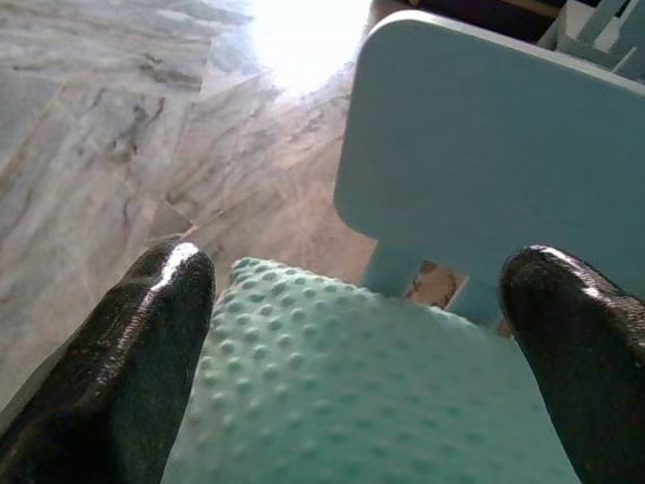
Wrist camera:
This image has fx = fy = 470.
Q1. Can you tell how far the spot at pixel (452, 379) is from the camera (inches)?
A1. 13.9 in.

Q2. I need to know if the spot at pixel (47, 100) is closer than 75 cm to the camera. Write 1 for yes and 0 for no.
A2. 0

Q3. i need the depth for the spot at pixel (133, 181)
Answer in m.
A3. 1.016 m.

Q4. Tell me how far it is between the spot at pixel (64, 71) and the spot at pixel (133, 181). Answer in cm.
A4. 42.2 cm.

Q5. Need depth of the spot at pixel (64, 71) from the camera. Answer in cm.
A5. 118.3 cm.

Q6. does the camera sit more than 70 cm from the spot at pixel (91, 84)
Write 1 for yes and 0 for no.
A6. 1

